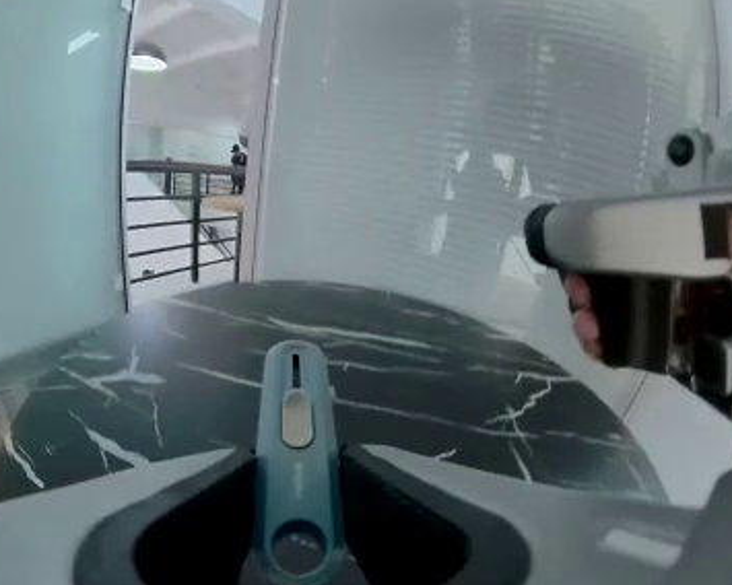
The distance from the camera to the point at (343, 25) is 68.3 centimeters.
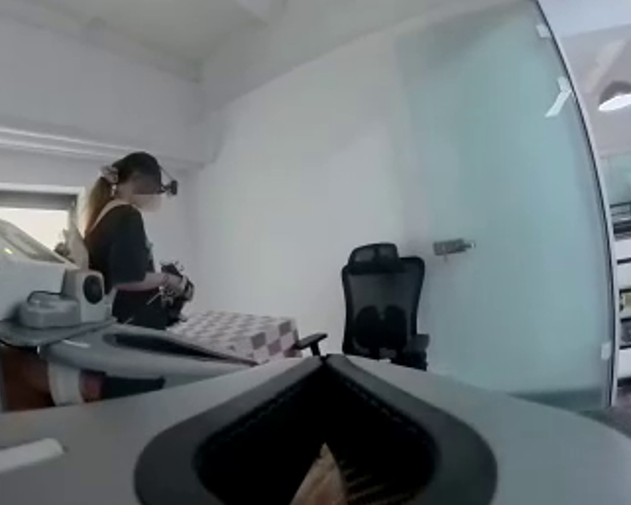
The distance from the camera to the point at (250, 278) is 243.9 centimeters.
